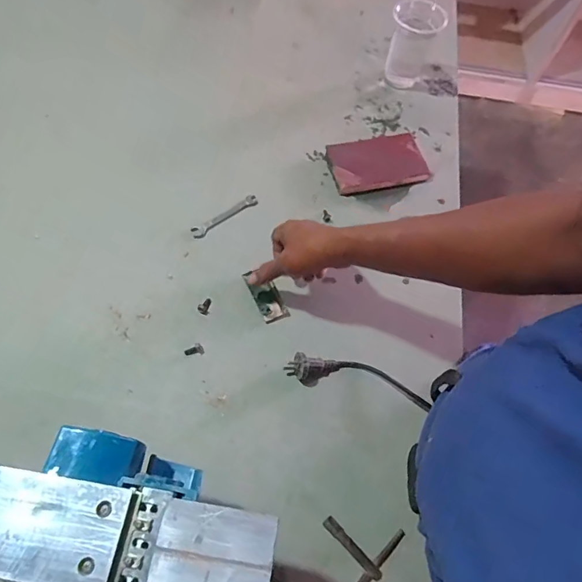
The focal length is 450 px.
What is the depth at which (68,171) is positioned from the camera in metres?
0.738

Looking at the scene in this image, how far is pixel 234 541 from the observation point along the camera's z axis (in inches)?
13.14

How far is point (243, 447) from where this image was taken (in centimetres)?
53.4

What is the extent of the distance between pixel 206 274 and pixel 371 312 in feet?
0.786

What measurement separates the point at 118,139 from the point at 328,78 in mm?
405

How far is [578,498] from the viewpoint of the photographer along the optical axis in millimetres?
235

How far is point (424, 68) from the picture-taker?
888 mm

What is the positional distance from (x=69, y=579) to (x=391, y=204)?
2.063 feet

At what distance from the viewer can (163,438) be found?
52.4cm

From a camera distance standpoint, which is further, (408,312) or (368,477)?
(408,312)

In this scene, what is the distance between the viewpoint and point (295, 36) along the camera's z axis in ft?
2.925

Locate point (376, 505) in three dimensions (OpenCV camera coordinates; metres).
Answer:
(0.100, 0.251, 0.517)

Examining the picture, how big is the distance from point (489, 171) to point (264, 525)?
1.991m

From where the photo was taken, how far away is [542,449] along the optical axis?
0.264 meters

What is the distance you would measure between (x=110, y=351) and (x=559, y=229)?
508 millimetres

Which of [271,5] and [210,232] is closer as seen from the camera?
[210,232]

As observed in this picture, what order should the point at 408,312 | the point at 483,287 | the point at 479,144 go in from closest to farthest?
the point at 483,287 → the point at 408,312 → the point at 479,144

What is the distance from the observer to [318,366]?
572 millimetres

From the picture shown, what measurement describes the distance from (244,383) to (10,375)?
29.5 centimetres

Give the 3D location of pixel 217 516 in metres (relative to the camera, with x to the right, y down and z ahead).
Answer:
(-0.058, 0.178, 0.342)

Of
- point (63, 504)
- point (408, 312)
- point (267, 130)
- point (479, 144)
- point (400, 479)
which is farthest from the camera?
point (479, 144)

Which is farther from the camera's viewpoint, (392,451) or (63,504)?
(392,451)

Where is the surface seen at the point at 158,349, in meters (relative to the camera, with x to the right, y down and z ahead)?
(-0.174, 0.077, 0.578)
